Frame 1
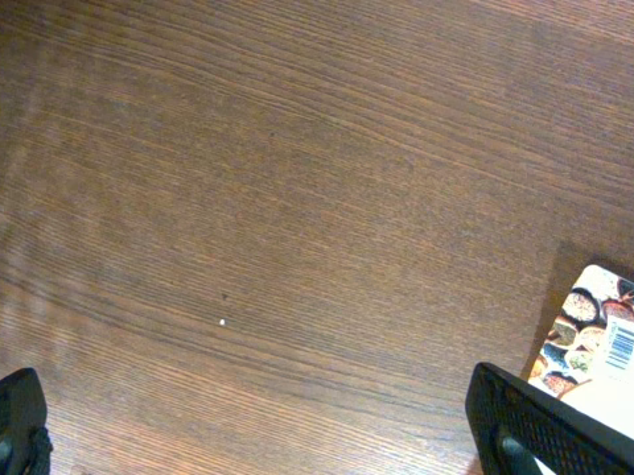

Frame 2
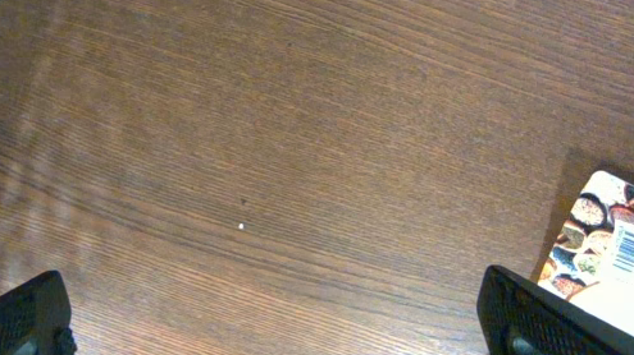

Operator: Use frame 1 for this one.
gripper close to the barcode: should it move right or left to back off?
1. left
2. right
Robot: 1.
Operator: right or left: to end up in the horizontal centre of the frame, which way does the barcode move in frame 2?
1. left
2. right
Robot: 1.
